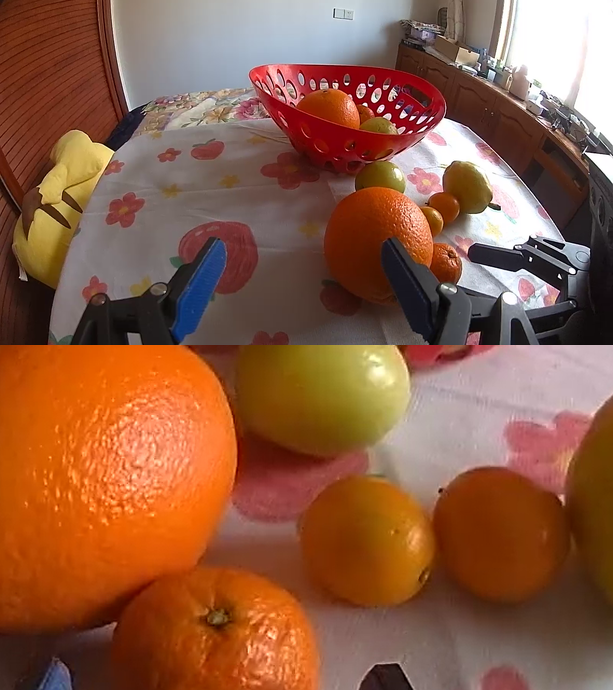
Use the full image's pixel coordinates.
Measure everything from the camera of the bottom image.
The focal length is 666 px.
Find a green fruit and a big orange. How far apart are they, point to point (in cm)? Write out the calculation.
Green fruit: at (324, 379), depth ~ 19.1 cm
Big orange: at (71, 471), depth ~ 13.1 cm
Offset across the image ~ 6.8 cm
Depth offset = 19.1 - 13.1 = 6.0 cm
Distance = sqrt(offset across the image**2 + depth offset**2) = sqrt(6.8**2 + 6.0**2) = 9.1 cm
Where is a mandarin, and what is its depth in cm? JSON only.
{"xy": [216, 671], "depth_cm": 12.5}
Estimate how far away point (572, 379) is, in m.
0.24
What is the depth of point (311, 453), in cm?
20.8
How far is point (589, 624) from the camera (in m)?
0.16
